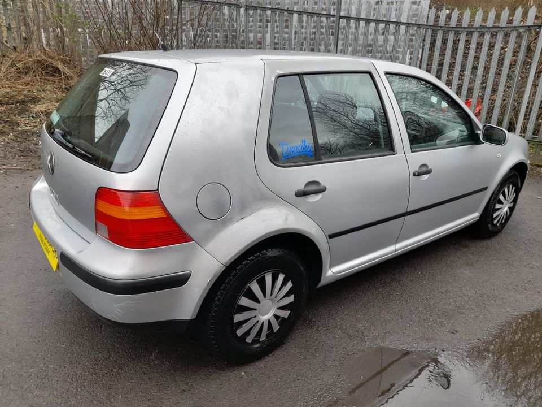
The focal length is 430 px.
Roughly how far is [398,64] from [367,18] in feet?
15.0

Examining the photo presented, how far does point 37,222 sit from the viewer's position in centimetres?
248

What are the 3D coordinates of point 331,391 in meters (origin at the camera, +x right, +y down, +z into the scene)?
(0.32, 1.00, 2.28)

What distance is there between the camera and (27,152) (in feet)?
18.4

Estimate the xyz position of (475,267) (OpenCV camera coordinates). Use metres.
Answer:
(1.74, 0.54, 3.62)

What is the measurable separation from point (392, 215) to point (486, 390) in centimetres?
115

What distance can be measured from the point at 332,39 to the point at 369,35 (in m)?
0.65

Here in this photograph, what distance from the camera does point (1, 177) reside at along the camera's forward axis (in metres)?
4.97

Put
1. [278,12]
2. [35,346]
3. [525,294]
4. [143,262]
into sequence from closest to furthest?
[143,262] < [35,346] < [525,294] < [278,12]

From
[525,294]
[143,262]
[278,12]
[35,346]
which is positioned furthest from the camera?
[278,12]

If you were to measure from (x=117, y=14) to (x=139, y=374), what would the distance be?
6.28 metres

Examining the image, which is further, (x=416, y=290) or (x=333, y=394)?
(x=416, y=290)

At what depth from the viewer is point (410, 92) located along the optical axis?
3064 mm

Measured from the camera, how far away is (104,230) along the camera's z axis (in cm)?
201

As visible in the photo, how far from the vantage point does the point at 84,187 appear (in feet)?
6.78

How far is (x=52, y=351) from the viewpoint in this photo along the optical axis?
2.46 meters

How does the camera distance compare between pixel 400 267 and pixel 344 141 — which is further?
pixel 400 267

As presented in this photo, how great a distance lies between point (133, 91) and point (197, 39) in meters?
5.71

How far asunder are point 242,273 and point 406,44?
644cm

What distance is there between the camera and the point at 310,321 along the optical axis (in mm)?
2852

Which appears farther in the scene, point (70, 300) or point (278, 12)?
point (278, 12)

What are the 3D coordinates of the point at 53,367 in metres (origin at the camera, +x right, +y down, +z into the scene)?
(-1.20, 0.90, 2.35)

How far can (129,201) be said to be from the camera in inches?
74.3
